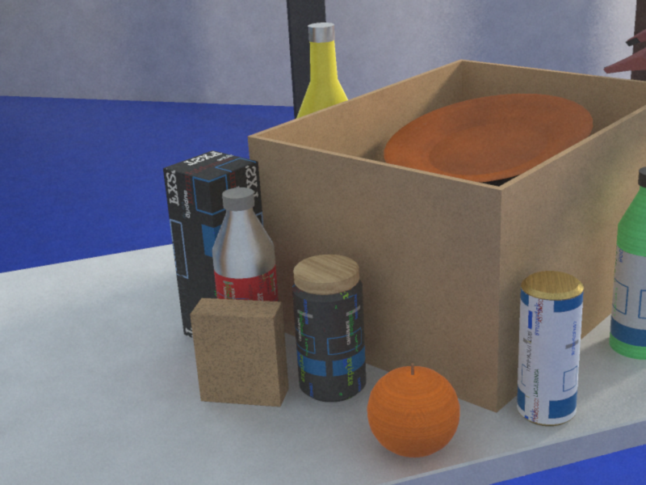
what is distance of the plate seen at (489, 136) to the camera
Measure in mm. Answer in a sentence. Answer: The plate seen at (489, 136) lies at roughly 1098 mm from the camera.
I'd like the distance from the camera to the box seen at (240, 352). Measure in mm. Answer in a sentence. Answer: The box seen at (240, 352) sits 890 mm from the camera.
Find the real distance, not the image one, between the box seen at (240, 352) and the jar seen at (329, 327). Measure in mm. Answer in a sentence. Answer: A string stretched from the box seen at (240, 352) to the jar seen at (329, 327) would measure 90 mm.
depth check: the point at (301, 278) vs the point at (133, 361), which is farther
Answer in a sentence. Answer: Of the point at (301, 278) and the point at (133, 361), the more distant from the viewpoint is the point at (133, 361).
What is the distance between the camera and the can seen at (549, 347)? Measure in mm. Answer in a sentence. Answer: The estimated depth of the can seen at (549, 347) from the camera is 817 mm.
